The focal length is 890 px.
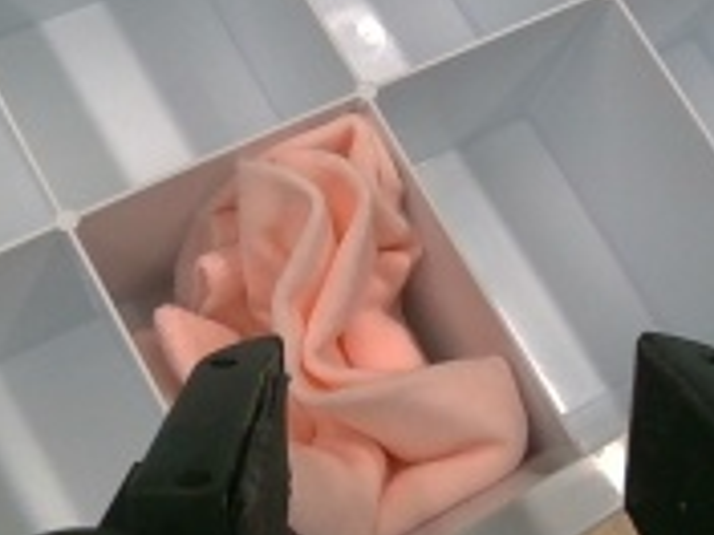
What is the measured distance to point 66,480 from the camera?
189 mm

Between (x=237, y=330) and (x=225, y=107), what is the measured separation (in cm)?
7.1

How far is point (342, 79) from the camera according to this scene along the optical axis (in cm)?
17.6

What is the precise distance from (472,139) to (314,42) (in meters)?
0.06

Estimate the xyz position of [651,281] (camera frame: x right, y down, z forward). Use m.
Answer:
(0.072, 0.004, 0.215)

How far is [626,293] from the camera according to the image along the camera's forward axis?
22.3 centimetres

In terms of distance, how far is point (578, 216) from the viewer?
22.8cm

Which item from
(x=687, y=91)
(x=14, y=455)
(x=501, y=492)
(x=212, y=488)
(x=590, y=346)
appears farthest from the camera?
(x=687, y=91)

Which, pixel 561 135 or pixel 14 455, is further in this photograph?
pixel 561 135

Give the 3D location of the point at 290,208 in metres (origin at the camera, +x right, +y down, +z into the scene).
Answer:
(-0.012, -0.010, 0.159)

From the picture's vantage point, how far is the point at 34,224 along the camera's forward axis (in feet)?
0.67

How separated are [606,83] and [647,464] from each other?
130 millimetres

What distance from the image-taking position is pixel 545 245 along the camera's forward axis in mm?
224

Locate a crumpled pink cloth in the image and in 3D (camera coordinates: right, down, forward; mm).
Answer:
(342, 342), at (-3, 14, 165)

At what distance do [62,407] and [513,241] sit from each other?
11.4 centimetres

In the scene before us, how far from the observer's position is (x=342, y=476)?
5.92 inches

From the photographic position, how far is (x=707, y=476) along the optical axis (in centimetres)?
7.5

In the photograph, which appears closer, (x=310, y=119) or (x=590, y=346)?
(x=310, y=119)
